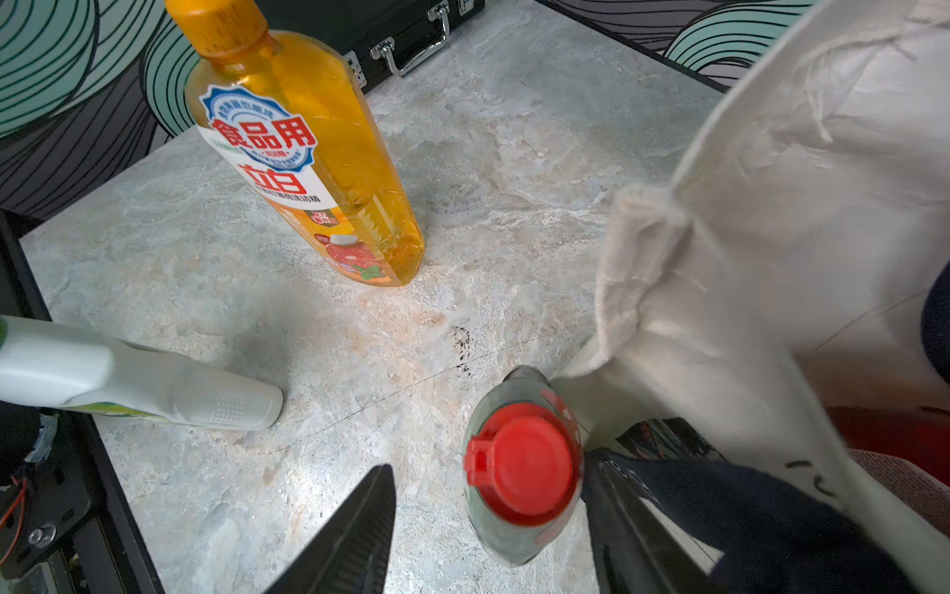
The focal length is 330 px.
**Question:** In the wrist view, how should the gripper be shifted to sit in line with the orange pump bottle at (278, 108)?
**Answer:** Left 102 mm; up 91 mm

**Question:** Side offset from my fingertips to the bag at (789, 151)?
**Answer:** Right 125 mm

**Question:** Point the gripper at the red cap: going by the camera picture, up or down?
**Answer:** Up

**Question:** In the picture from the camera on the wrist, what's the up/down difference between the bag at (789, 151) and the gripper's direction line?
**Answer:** Up 75 mm

